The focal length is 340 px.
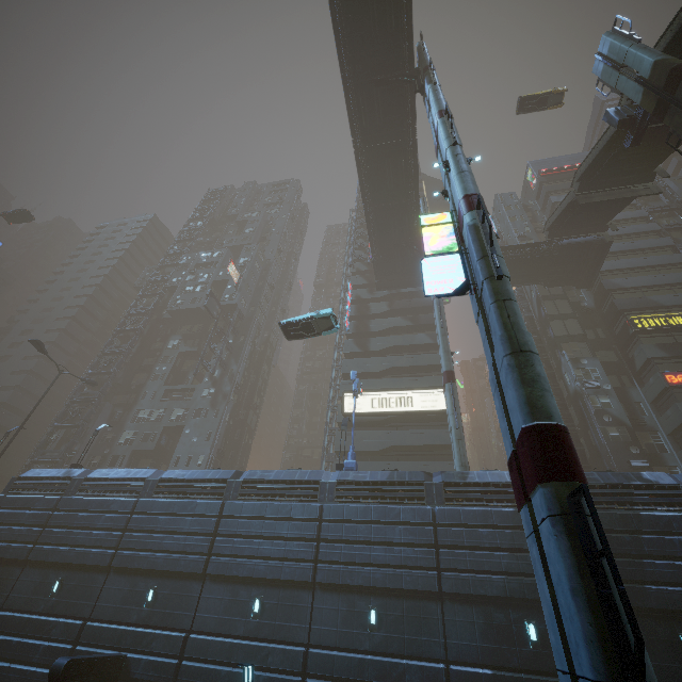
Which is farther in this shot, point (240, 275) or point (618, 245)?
point (240, 275)

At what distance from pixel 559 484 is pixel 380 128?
1285 inches

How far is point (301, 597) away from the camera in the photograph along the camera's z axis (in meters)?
16.5

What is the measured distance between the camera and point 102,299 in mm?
69188

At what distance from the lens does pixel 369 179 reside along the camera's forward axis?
34094mm

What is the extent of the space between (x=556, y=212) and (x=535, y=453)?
34.4 metres

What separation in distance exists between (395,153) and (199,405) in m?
36.5

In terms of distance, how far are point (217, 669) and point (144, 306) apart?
5463cm

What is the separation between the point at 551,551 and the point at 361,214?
196 ft

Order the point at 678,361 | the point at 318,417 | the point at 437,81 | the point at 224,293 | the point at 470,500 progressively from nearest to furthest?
the point at 470,500
the point at 437,81
the point at 678,361
the point at 224,293
the point at 318,417

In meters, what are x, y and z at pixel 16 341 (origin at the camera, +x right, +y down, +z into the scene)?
(-58.49, 0.10, 61.47)

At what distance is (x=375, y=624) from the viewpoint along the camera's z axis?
50.2ft

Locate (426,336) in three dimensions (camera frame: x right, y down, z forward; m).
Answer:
(9.96, -0.56, 39.59)

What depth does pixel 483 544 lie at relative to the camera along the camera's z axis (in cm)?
1620

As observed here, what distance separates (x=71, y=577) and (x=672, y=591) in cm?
2951

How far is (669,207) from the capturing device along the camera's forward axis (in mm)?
44000

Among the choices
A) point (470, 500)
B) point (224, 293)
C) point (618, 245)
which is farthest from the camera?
point (224, 293)

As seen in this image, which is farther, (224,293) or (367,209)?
(224,293)

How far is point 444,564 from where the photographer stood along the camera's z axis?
52.5ft

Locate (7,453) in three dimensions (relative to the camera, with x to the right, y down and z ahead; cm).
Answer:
(-5133, 1733, 5256)

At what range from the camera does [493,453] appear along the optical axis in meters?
70.2

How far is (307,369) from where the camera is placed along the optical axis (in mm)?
75500

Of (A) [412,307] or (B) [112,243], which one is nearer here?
(A) [412,307]
